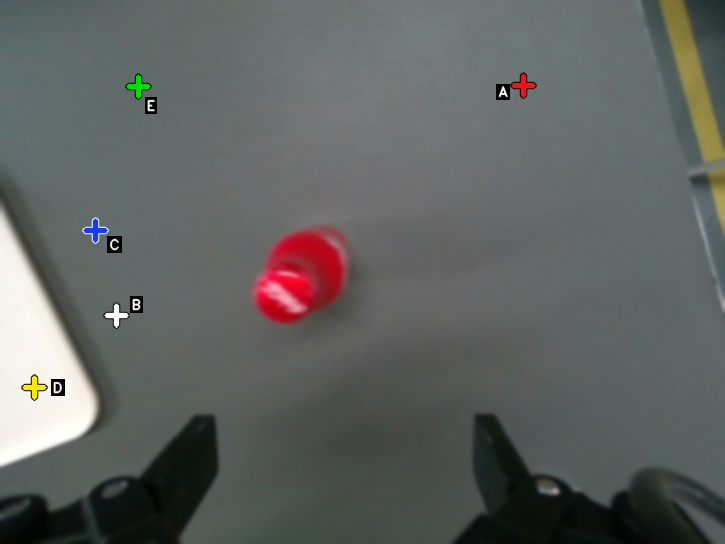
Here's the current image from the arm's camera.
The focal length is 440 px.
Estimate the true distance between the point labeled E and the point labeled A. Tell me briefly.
approx 324 mm
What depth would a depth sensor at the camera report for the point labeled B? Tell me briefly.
387 mm.
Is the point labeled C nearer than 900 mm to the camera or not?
yes
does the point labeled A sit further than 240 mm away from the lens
yes
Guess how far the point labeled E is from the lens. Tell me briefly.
363 mm from the camera.
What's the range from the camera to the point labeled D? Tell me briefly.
Roughly 393 mm from the viewpoint.
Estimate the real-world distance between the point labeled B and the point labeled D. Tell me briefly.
Estimated: 102 mm.
